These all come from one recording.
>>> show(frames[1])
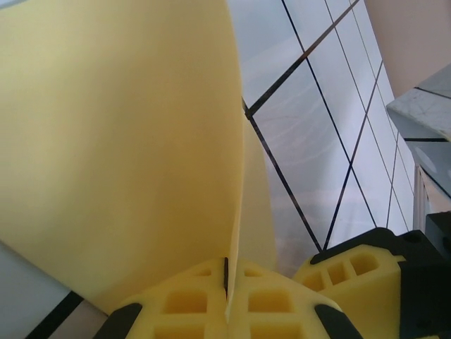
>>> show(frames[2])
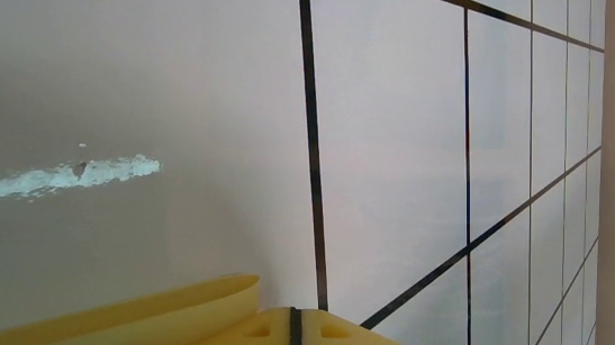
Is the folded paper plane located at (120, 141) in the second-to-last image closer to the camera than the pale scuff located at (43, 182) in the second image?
no

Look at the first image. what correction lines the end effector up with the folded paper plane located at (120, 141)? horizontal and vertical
left by 3.2 centimetres, up by 4.3 centimetres

